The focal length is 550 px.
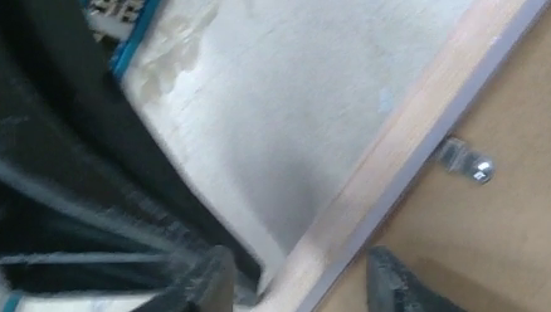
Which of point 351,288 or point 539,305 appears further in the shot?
point 351,288

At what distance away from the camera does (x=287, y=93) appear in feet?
0.73

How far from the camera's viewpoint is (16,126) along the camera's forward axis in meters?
0.12

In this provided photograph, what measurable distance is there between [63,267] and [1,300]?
0.26m

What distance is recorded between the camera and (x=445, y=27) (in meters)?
0.17

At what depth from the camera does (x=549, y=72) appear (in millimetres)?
135

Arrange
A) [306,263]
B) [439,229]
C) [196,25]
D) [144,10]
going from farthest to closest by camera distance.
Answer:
[144,10]
[196,25]
[306,263]
[439,229]

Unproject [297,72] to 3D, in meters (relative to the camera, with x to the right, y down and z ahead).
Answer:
(0.009, -0.033, 0.220)

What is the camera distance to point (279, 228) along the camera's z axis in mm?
210

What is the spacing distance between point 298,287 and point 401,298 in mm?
68

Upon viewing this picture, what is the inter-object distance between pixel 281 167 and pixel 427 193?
7.5 centimetres

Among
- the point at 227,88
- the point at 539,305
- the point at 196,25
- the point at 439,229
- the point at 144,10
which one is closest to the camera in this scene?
the point at 539,305

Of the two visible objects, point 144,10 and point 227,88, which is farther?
point 144,10

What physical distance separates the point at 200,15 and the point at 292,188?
0.12m

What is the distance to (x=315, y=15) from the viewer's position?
218 millimetres

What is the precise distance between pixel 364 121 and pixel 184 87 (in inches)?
4.78

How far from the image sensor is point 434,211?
0.496 ft

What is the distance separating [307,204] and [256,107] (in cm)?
5.4

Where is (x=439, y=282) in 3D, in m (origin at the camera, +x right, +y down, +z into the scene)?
(0.045, 0.035, 0.146)

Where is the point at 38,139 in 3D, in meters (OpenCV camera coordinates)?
(-0.055, -0.004, 0.130)

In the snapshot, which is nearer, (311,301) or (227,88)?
(311,301)

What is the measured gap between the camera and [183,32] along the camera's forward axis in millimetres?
291

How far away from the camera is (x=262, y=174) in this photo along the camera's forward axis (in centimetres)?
22.4
